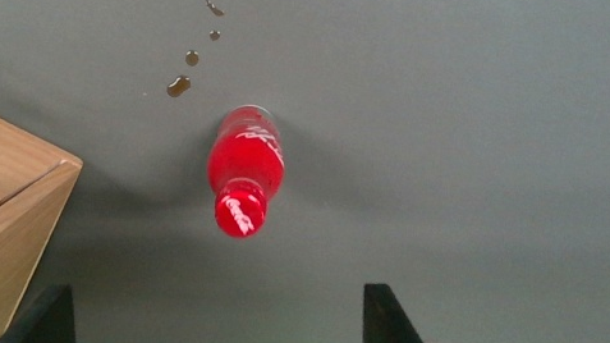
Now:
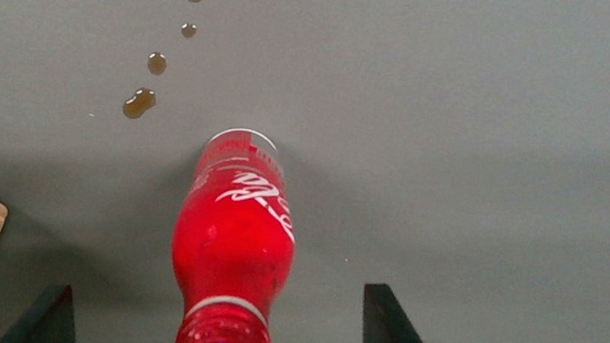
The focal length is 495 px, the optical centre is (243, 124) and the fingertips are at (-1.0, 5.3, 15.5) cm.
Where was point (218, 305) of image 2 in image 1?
[238, 181]
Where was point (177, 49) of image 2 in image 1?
[206, 48]
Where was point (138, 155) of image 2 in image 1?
[177, 123]
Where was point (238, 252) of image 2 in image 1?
[249, 162]
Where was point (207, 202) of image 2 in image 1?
[230, 139]
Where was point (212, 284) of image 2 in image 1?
[233, 173]
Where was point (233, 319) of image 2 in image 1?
[246, 186]
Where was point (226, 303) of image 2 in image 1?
[243, 181]
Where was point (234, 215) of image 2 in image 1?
[246, 143]
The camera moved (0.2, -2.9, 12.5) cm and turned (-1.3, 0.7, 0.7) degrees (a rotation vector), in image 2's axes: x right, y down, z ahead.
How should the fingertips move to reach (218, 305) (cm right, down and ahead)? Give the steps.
In image 1: (238, 181)
Lens distortion: small
With the camera's turn undone = (238, 181) rotated by (1.3, -0.7, -0.7) degrees = (233, 170)
Shift in y = 170 - 305 = -135 px
Pixels from centre = 170 - 124 = 46 px
Depth = (focal length * move down - pixels from centre * move ahead) / shift = (495 * (-2.9) - 46 * 12.5) / (-135) = (-1435.5 - 575) / (-135) = -2010.5 / (-135) = 14.9 cm
Right of the camera = (x - centre x) * depth / focal length = (218 - 243) * 14.9 / 495 = -0.8 cm
Down from the camera = (y - centre y) * depth / focal length = (305 - 124) * 14.9 / 495 = 5.4 cm
Offset = (right, down, depth) - fingertips = (-0.8, 5.4, 14.9) - (-1.0, 5.3, 15.5) = (0.2, 0.1, -0.6) cm
Between the fingers? yes
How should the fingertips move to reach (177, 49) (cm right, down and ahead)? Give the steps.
In image 1: (206, 48)
Lens distortion: small
With the camera's turn undone = (206, 48) rotated by (1.3, -0.7, -0.7) degrees = (199, 37)
Shift in x = 199 - 177 = 22 px
Pixels from centre = 199 - 243 = -44 px
Depth = (focal length * move right - pixels from centre * move ahead) / shift = (495 * 0.2 - (-44) * 12.5) / 22 = (99 - (-550)) / 22 = 649 / 22 = 29.5 cm
Right of the camera = (x - centre x) * depth / focal length = (177 - 243) * 29.5 / 495 = -3.9 cm
Down from the camera = (y - centre y) * depth / focal length = (49 - 124) * 29.5 / 495 = -4.5 cm
Offset = (right, down, depth) - fingertips = (-3.9, -4.5, 29.5) - (-1.0, 5.3, 15.5) = (-2.9, -9.8, 14.0) cm
Between the fingers? no
